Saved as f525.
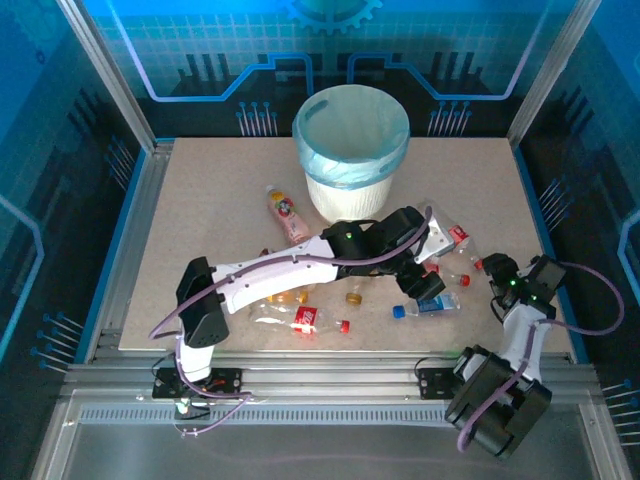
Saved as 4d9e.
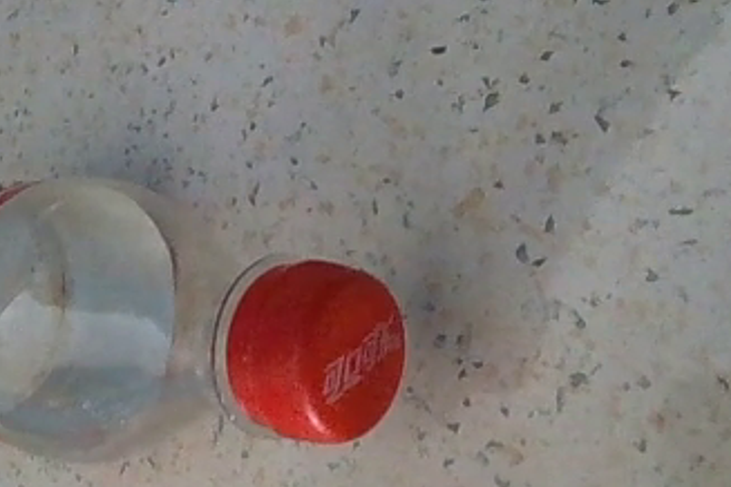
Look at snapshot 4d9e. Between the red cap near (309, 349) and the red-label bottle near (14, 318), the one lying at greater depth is the red-label bottle.
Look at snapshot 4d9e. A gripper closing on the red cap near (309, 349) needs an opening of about 3.1 cm.
